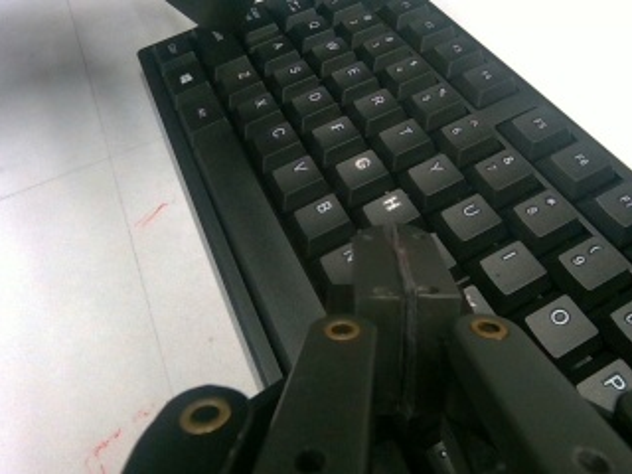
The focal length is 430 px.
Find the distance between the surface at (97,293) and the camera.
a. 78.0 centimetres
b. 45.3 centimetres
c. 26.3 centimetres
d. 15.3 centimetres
d.
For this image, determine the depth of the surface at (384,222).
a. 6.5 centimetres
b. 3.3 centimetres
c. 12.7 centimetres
c.
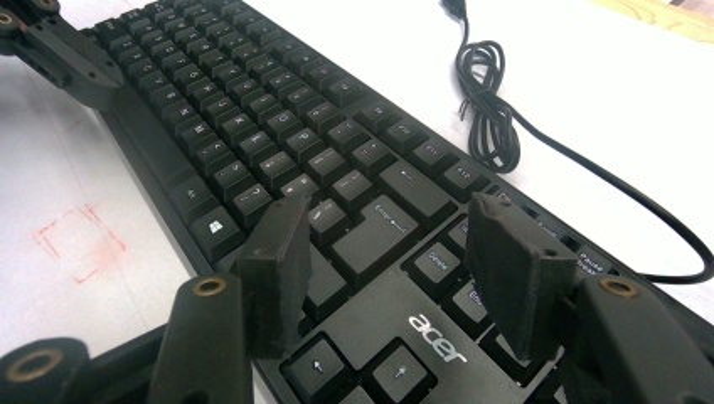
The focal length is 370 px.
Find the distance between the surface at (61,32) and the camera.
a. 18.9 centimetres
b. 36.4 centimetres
a.
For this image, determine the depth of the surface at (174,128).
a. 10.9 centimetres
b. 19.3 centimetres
b.
